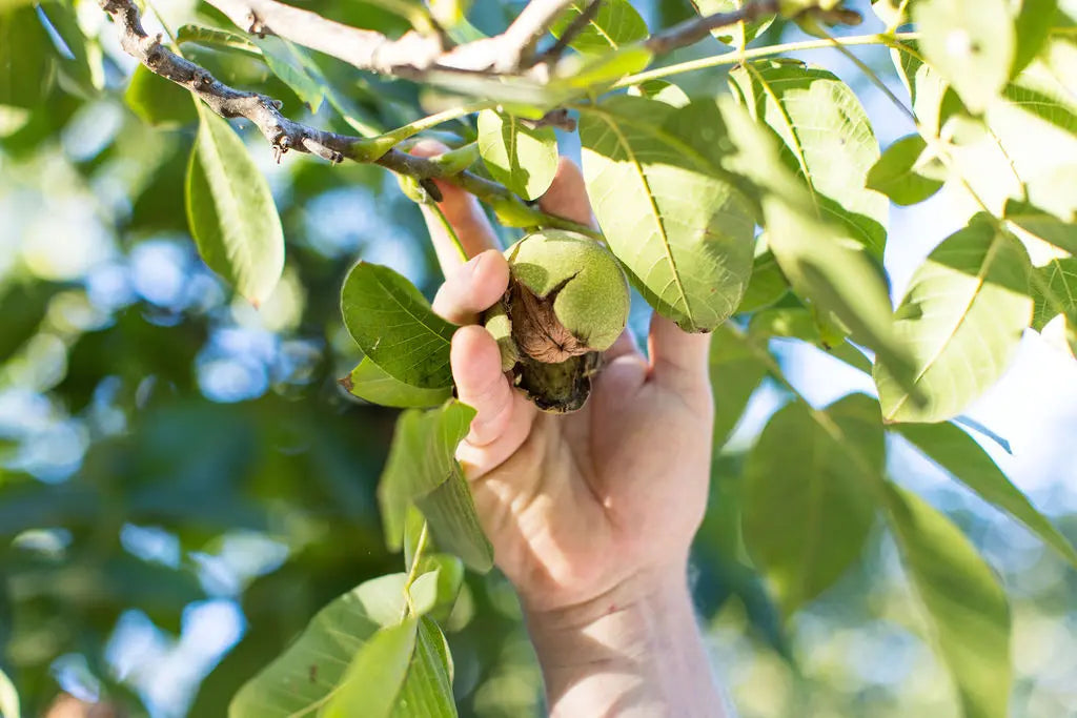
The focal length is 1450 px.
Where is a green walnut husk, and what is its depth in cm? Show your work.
Position in the image: (557, 315)
Edges: (545, 410), (571, 231)
Size in the image = √((571 - 545)² + (410 - 231)²) = 181 px
Physical size ≈ 5.9 cm
Distance from the camera = focal length × physical size / size in the image = 1450 × 5.9 / 181 = 47.3 cm
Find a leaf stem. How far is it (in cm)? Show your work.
Position in the image: (766, 52)
Edges: (611, 88), (916, 33)
Size in the image = √((916 - 611)² + (88 - 33)²) = 310 px
Physical size ≈ 9.6 cm
Distance from the camera = focal length × physical size / size in the image = 1450 × 9.6 / 310 = 44.9 cm
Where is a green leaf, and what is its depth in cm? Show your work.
Position in the image: (814, 245)
Edges: (722, 107), (909, 384)
Size in the image = √((909 - 722)² + (384 - 107)²) = 334 px
Physical size ≈ 8.5 cm
Distance from the camera = focal length × physical size / size in the image = 1450 × 8.5 / 334 = 36.9 cm
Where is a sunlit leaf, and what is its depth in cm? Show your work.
Position in the image: (668, 207)
Edges: (616, 97), (722, 321)
Size in the image = √((722 - 616)² + (321 - 97)²) = 248 px
Physical size ≈ 7.5 cm
Distance from the camera = focal length × physical size / size in the image = 1450 × 7.5 / 248 = 43.9 cm
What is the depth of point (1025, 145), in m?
0.42
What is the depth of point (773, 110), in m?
0.47
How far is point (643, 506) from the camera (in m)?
0.64
